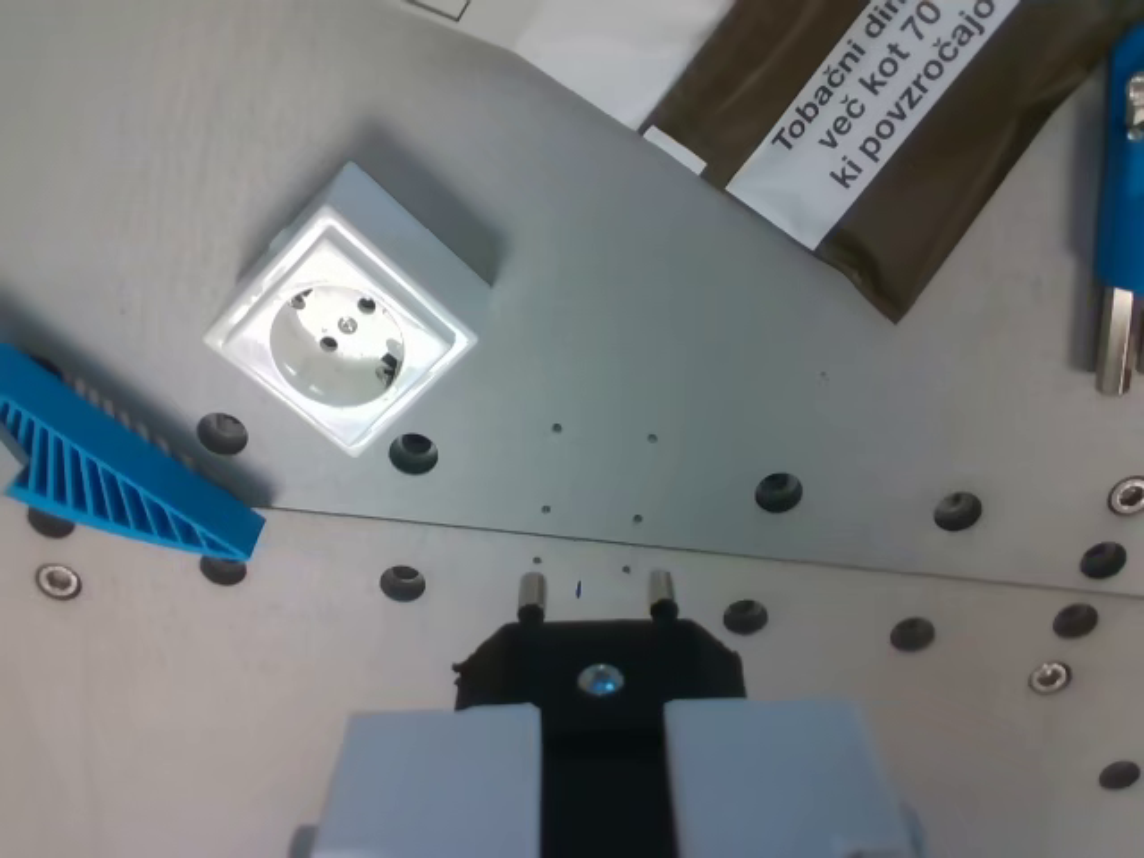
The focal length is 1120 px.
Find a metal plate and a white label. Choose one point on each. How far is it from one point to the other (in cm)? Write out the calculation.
Metal plate: pixel (172, 129), depth ≈ 34.8 cm
White label: pixel (903, 52), depth ≈ 32.8 cm
Difference in the image plane ≈ 22.0 cm
Depth difference = 34.8 - 32.8 = 2.0 cm
Distance = sqrt(difference in the image plane^2 + depth difference^2) = sqrt(22.0^2 + 2.0^2) = 22.1 cm
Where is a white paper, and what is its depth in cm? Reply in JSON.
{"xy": [617, 52], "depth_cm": 33.2}
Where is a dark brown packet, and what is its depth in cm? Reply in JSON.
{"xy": [900, 231], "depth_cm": 34.4}
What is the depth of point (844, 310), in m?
0.381
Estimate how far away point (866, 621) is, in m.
0.444
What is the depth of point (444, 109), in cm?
34.7
